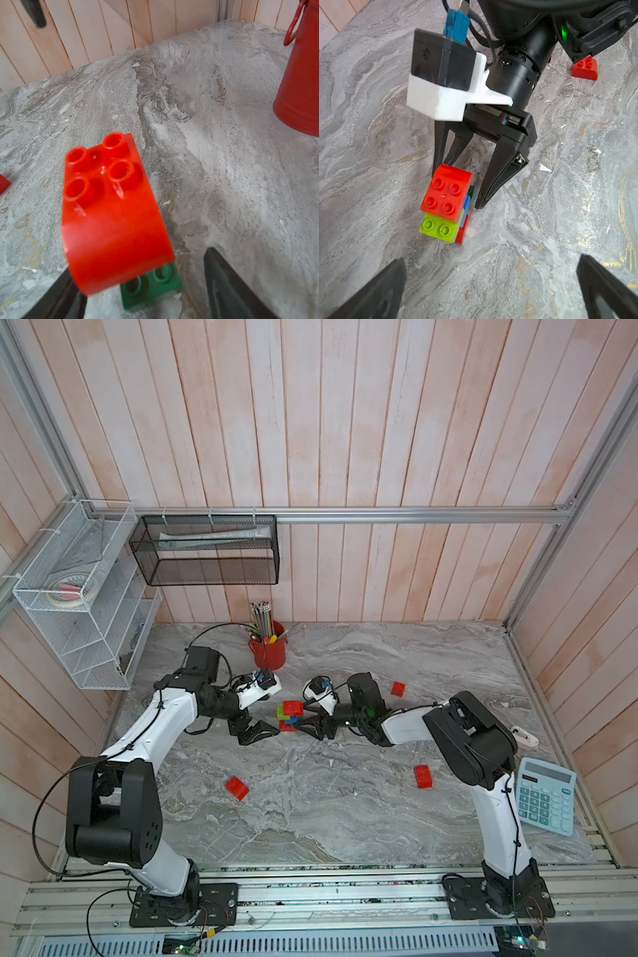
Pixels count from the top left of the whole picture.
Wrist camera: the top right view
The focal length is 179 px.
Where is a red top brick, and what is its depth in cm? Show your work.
Pixel: (447, 191)
Edges: (429, 186), (466, 198)
Apparent size = √((466 - 429)² + (198 - 186)²) = 39 px
Physical size ≈ 3.4 cm
Distance from the camera = focal length · physical size / apparent size = 179 · 3.4 / 39 = 15.6 cm
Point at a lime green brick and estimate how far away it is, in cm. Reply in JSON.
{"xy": [439, 227], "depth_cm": 15.9}
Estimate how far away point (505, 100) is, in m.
0.165
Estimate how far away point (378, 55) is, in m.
0.358
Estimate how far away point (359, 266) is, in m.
0.216
